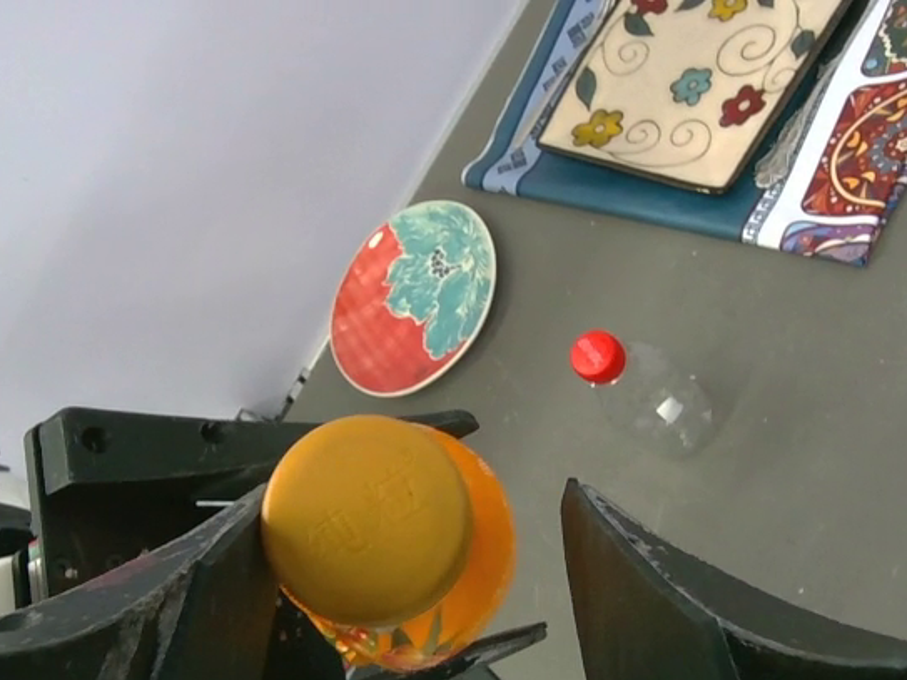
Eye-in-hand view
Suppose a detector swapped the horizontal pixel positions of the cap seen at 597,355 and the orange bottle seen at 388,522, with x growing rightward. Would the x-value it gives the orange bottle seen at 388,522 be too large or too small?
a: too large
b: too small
a
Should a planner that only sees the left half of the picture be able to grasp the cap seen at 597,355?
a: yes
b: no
b
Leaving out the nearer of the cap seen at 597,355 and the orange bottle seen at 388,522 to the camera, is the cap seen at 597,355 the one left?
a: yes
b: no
a
